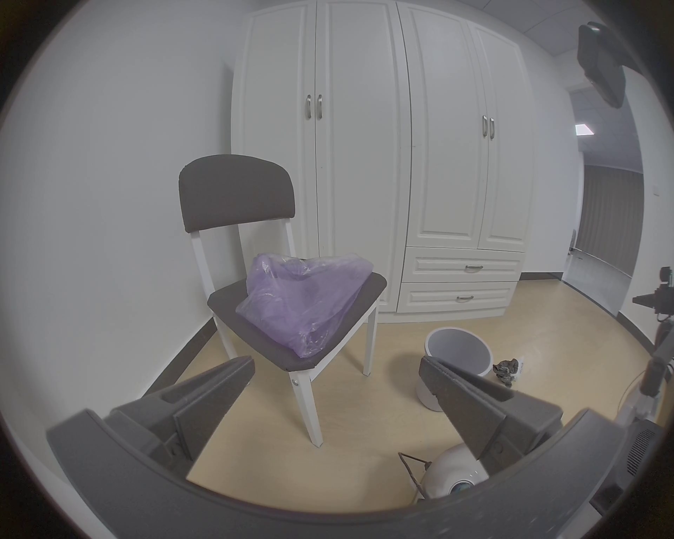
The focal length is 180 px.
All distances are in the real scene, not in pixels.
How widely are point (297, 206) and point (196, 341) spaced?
2.728 ft

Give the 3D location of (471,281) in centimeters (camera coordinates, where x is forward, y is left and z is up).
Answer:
(84.6, -73.1, -5.8)

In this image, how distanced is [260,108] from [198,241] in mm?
657

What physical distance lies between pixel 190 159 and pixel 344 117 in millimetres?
732

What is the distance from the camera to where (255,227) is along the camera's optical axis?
80.0 centimetres

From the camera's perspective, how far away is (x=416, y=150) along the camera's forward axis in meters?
0.636

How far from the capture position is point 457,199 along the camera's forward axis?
70.0 cm

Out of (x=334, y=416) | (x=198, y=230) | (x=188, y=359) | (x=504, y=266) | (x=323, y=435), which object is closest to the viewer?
(x=198, y=230)

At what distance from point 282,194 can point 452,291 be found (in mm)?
940

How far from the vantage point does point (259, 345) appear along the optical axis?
268mm

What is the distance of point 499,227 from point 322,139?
3.120 ft

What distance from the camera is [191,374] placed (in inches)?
24.10

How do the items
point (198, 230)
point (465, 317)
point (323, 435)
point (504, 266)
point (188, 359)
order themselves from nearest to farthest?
point (198, 230), point (323, 435), point (188, 359), point (504, 266), point (465, 317)

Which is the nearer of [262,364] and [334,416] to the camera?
[334,416]

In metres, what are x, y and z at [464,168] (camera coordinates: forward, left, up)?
(0.642, -0.574, 0.455)

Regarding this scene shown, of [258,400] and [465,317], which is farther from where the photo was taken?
[465,317]

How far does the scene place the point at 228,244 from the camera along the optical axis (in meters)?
0.980

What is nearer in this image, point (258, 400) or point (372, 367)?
point (258, 400)

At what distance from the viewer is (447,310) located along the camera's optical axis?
0.923 m

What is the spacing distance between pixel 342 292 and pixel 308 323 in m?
0.133

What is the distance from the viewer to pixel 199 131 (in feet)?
2.057

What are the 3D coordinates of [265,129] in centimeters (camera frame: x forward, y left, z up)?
(63.1, 30.8, 61.0)

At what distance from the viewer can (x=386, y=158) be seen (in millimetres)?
662
